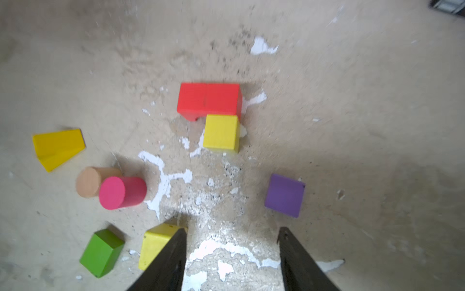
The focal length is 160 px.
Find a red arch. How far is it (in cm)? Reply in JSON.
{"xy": [209, 100], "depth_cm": 15.8}
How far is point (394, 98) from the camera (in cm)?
16.0
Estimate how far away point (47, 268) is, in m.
0.187
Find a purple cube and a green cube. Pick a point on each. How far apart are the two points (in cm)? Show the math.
Purple cube: pixel (285, 195), depth ≈ 14.6 cm
Green cube: pixel (101, 252), depth ≈ 16.4 cm
Difference across the image ≈ 18.8 cm
Depth difference = 16.4 − 14.6 = 1.8 cm
Total distance = √(difference across the image² + depth difference²) = √(18.8² + 1.8²) = 18.9 cm
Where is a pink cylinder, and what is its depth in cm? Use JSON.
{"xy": [122, 193], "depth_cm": 15.5}
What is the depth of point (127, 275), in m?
0.172
